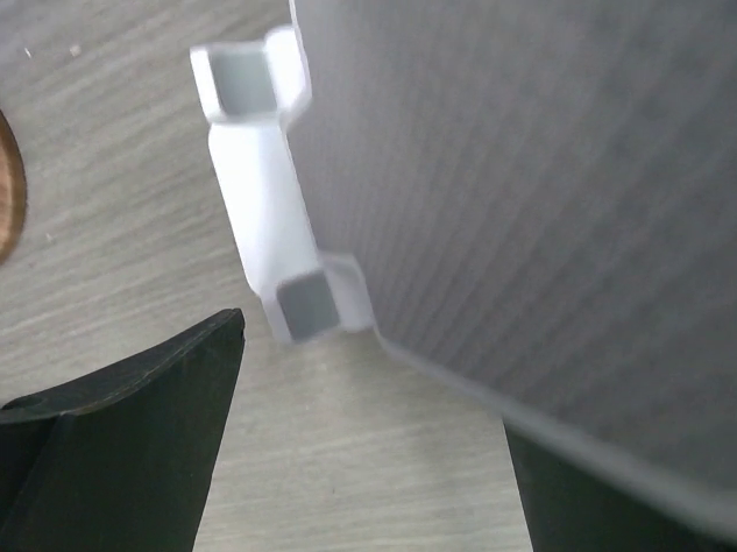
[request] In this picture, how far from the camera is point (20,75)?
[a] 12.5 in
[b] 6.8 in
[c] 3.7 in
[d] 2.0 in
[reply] [b] 6.8 in
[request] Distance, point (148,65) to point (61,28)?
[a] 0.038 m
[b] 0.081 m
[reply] [a] 0.038 m
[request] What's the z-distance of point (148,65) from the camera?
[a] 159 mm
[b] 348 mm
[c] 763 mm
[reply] [a] 159 mm
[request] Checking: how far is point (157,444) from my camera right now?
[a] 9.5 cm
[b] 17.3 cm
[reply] [a] 9.5 cm
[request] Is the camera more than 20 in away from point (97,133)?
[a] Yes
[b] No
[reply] [b] No
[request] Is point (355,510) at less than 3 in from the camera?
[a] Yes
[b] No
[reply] [b] No
